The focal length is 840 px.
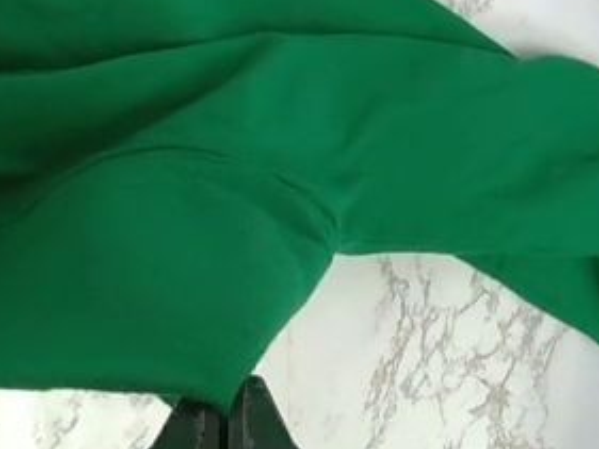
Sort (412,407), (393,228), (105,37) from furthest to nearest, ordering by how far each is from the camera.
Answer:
(412,407)
(393,228)
(105,37)

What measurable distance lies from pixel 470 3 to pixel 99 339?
268 millimetres

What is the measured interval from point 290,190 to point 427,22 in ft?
0.381

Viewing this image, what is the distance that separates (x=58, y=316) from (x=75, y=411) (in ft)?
0.234

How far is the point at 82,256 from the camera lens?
296 mm

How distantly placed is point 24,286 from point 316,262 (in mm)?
136

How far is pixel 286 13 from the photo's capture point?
1.214 feet

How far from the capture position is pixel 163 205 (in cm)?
32.0

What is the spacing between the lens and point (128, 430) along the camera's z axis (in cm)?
35.8

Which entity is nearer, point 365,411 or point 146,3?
point 146,3

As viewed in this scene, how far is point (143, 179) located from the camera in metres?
0.319

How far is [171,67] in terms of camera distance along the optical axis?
1.079 feet

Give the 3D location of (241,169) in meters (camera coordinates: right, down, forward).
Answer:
(-0.025, -0.023, 0.350)

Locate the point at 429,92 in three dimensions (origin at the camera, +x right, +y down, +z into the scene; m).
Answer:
(0.062, -0.064, 0.419)

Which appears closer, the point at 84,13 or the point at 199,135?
the point at 84,13

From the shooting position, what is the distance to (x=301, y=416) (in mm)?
414

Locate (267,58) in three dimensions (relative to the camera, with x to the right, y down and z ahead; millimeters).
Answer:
(-14, -69, 354)

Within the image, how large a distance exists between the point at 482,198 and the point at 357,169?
87mm

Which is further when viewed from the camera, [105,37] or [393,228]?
[393,228]

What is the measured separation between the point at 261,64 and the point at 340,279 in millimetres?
120

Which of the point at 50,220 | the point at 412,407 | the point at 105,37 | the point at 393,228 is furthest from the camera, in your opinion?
the point at 412,407

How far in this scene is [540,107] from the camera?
18.36 inches

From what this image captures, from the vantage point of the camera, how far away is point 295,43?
364 mm
